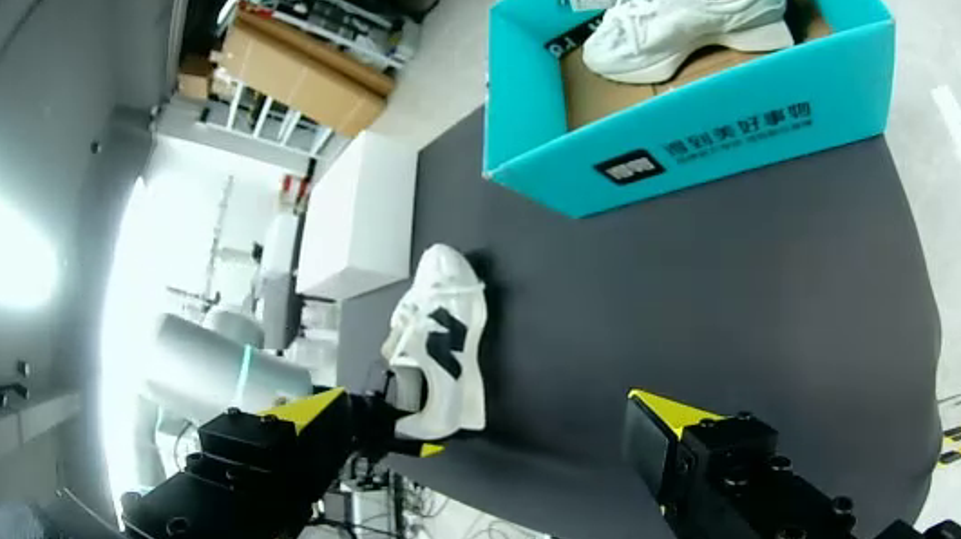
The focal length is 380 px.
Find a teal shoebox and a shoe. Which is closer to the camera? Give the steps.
Teal shoebox: at (594, 161), depth ≈ 33.7 cm
Shoe: at (438, 319), depth ≈ 51.2 cm
Depths: 33.7 < 51.2
Closer to the camera: teal shoebox
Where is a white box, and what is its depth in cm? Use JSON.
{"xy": [357, 225], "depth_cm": 70.5}
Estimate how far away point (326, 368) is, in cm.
316.5
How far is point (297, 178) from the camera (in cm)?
467.0
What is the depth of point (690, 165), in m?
0.324
